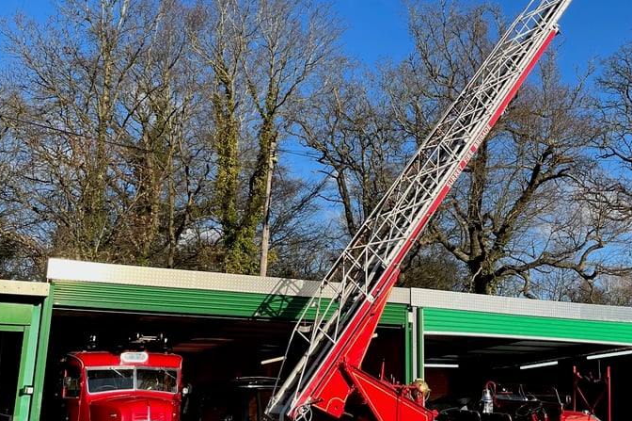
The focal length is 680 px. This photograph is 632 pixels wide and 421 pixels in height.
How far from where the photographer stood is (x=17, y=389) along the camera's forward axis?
468 inches

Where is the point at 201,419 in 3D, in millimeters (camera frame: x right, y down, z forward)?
(-2297, 4199, 13664)

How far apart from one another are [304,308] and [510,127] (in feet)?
57.3

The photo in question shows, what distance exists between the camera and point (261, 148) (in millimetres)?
30950

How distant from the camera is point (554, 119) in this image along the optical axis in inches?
1121

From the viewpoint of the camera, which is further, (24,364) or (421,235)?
(421,235)

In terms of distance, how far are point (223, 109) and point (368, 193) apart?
7.71 metres

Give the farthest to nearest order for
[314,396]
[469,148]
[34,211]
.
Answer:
1. [34,211]
2. [469,148]
3. [314,396]

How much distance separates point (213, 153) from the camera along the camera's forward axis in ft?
103

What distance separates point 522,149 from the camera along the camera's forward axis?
95.6 ft

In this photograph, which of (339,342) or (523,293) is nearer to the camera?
(339,342)

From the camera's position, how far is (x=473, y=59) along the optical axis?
29.9m

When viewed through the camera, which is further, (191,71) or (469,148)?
(191,71)

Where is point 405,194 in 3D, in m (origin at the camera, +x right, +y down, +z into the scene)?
(1.78, -0.32, 13.37)

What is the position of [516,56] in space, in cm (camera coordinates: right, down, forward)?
(432, -332, 1448)

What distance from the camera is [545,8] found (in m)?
14.7

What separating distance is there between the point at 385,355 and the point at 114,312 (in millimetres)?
6947

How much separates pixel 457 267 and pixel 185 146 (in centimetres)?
1624

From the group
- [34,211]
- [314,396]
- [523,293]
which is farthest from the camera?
[523,293]

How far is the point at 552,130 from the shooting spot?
28.5 metres

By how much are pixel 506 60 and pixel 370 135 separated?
17570 millimetres

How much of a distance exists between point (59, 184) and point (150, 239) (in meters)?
4.00

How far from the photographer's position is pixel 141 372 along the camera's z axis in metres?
12.9
